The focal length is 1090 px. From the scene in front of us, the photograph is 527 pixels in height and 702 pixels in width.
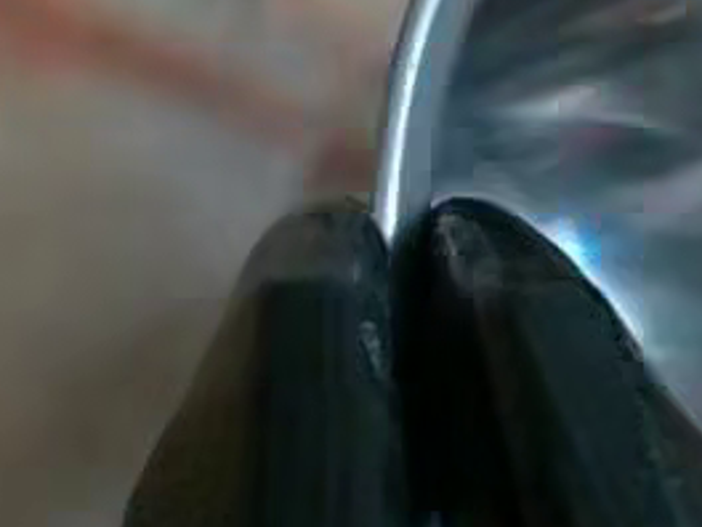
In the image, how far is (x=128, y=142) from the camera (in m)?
0.166

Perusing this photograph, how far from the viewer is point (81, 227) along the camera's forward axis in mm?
155

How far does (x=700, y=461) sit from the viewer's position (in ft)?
0.220

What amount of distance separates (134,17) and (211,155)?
29 mm

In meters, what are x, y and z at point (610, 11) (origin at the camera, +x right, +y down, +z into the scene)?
(0.038, -0.037, 0.157)

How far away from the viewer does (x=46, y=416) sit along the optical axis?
13.7 centimetres

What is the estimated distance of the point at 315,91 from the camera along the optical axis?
0.625 ft

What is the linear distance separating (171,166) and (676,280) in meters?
0.084

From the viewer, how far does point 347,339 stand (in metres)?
0.070

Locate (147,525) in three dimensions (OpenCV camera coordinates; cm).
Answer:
(-1.2, 1.6, 6.6)

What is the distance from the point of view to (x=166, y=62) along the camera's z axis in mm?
178

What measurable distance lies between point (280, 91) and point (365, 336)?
4.80 inches

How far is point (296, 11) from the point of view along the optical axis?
200 millimetres

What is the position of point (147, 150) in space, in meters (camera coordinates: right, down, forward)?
(-0.032, -0.018, 0.168)

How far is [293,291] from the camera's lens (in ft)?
0.239

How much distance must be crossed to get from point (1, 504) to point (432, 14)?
0.247 ft

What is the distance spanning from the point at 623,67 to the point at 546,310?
0.103 m

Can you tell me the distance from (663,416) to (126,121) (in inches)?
4.64
